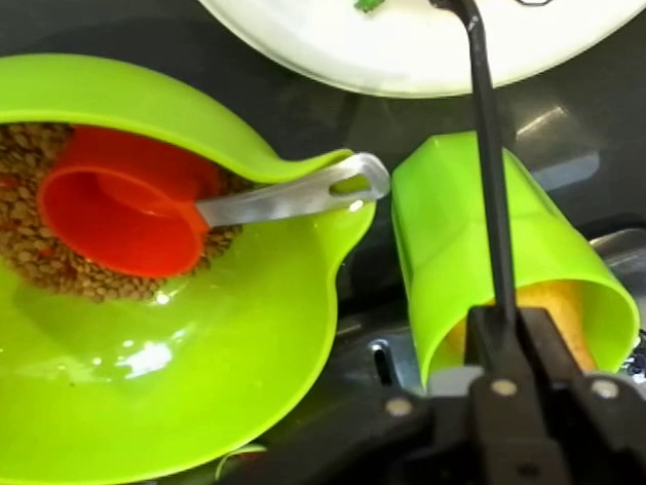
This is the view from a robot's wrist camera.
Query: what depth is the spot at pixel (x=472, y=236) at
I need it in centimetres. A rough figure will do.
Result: It's roughly 28 cm from the lens.
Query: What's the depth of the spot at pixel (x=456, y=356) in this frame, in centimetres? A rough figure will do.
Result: That's 28 cm.
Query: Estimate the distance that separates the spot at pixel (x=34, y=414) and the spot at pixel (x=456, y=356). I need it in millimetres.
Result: They're about 182 mm apart.
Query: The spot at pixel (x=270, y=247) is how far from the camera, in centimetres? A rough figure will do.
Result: It's roughly 32 cm from the lens.
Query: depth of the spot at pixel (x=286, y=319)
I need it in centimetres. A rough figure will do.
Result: Around 31 cm.
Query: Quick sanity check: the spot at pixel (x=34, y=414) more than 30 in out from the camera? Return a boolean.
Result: False
